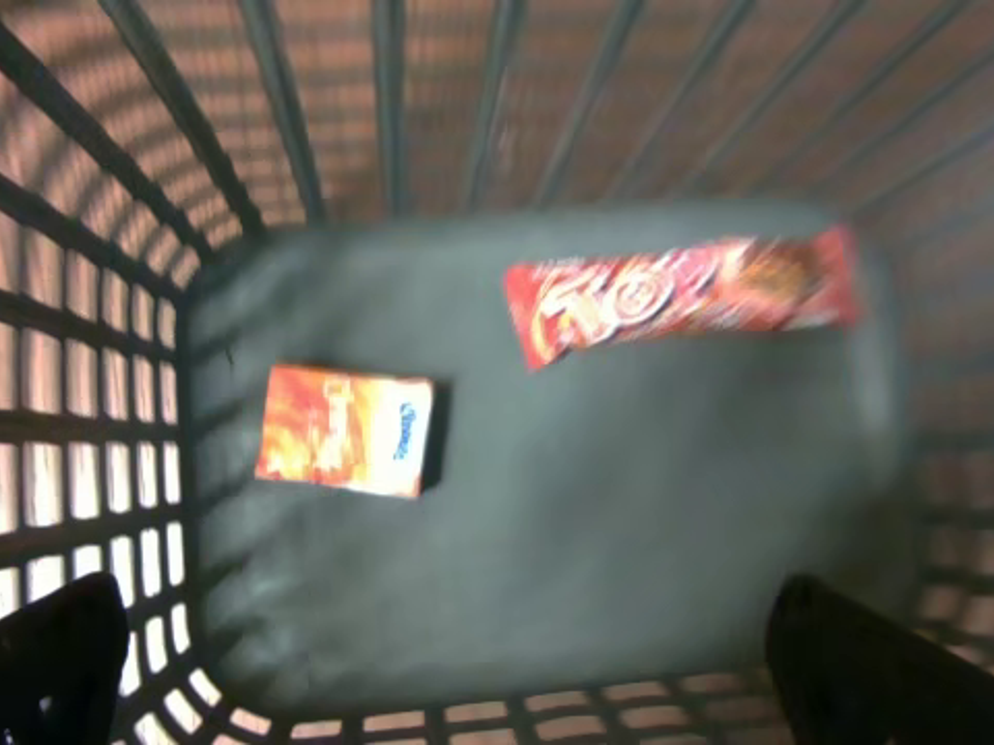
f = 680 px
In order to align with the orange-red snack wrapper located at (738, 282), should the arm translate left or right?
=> My answer: right.
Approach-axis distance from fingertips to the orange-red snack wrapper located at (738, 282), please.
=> About 25.2 cm along the axis.
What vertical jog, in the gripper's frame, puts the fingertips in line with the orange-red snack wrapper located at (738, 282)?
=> Move the gripper 3.5 cm down.
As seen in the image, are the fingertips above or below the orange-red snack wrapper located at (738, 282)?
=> In the image, the fingertips are below the orange-red snack wrapper located at (738, 282).
